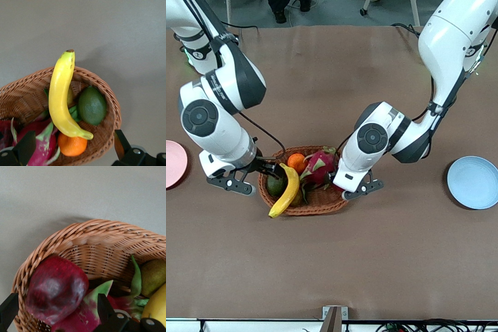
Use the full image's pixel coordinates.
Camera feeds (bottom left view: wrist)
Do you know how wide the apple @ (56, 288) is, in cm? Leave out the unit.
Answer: 6.5
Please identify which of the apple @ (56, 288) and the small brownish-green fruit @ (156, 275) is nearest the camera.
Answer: apple
